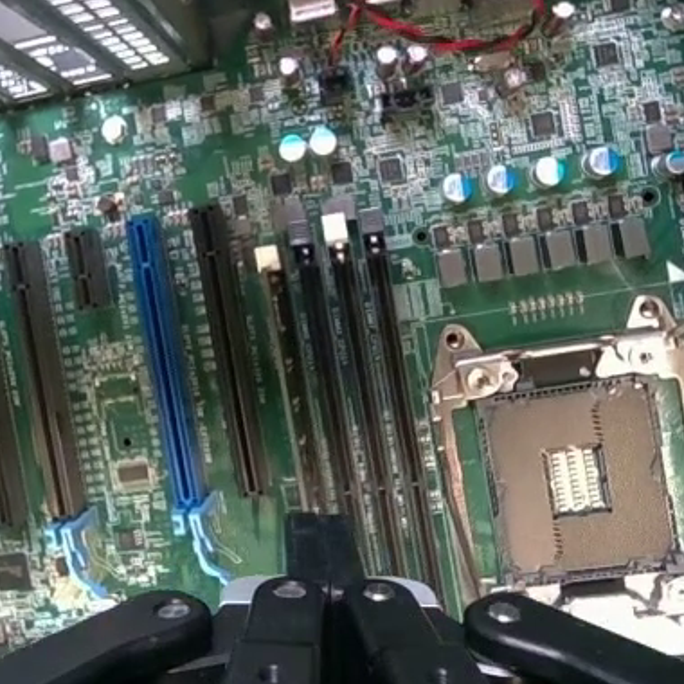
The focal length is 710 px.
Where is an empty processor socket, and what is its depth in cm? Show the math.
Pixel: (576, 476)
Opposite edges: (565, 388), (593, 579)
Apparent span = √((593 − 565)² + (579 − 388)²) = 193 px
Real span ≈ 5.8 cm
Depth = focal length × real span ÷ apparent span = 710 × 5.8 ÷ 193 = 21.3 cm
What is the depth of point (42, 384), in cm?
22.4
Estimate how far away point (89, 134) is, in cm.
22.9
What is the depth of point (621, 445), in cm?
20.8
